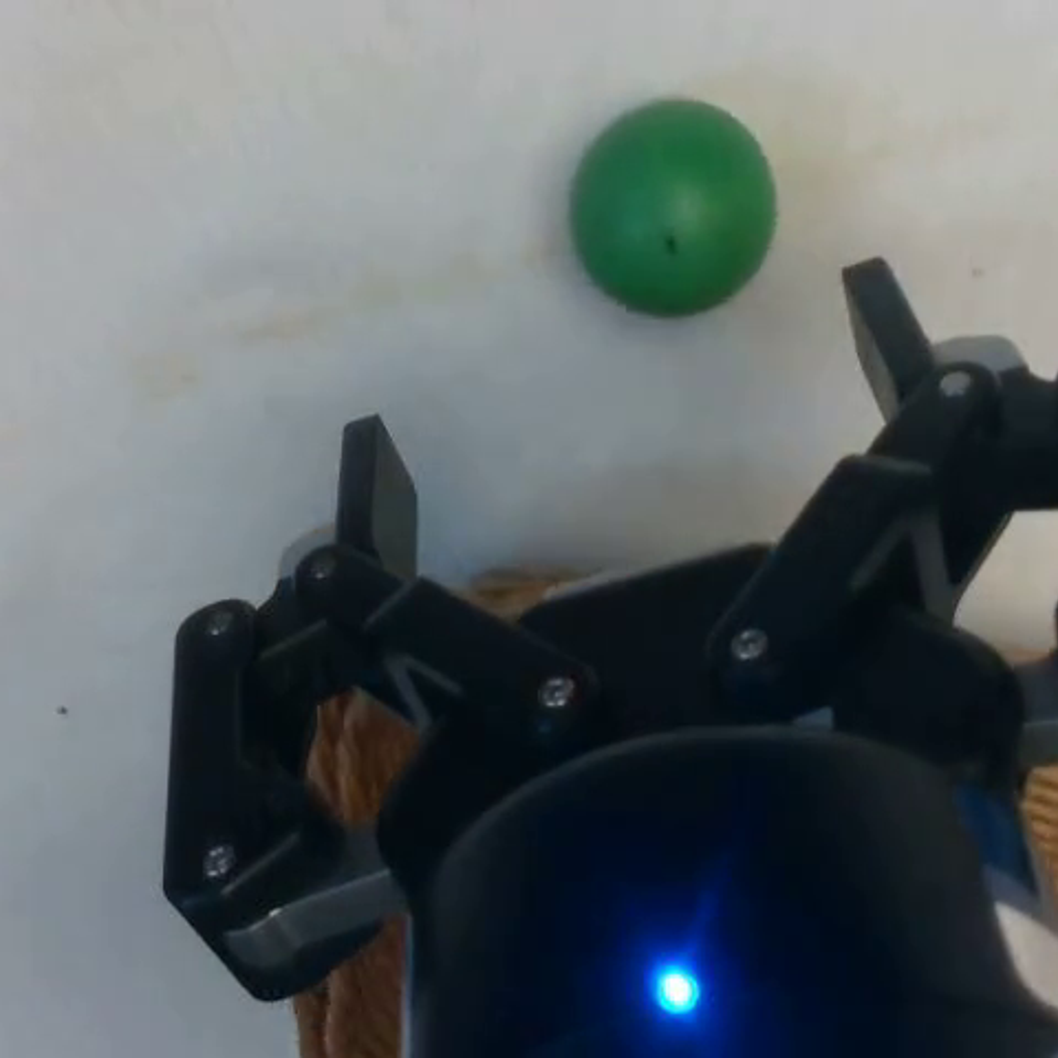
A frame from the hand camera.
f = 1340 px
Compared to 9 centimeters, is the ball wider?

No

